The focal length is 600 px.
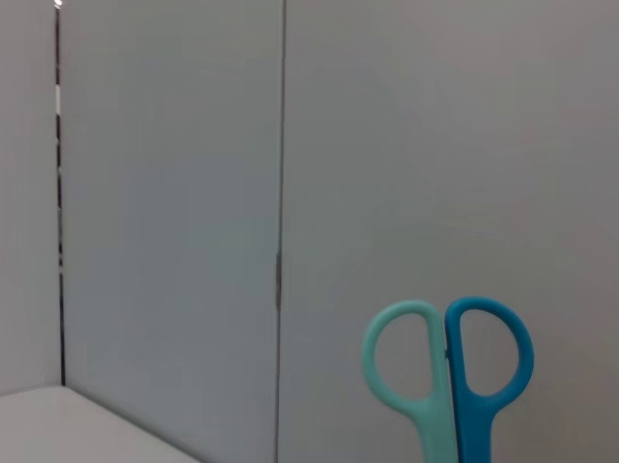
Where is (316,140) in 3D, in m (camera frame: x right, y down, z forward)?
(0.006, -0.068, 0.450)

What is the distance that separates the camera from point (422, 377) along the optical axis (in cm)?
39.4

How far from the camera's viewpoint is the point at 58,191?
751 millimetres

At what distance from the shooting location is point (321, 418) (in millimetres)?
463

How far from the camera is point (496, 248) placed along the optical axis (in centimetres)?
35.3

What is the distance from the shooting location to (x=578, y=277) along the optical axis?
1.052ft

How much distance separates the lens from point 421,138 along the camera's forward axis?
1.264 feet

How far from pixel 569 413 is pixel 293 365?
218 millimetres

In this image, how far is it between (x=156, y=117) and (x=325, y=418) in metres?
0.333

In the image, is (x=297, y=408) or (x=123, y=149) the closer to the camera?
(x=297, y=408)

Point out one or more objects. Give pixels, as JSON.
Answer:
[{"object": "scissors", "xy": [450, 379]}]

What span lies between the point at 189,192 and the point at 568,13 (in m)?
0.360

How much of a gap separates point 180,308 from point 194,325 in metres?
0.026

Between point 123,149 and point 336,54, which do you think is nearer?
point 336,54

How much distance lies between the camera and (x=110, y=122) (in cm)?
65.9

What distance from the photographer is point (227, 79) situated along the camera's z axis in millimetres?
518

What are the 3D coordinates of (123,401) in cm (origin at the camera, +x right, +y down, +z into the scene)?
(-20.8, 19.0, 67.5)

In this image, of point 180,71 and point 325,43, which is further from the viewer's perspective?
point 180,71
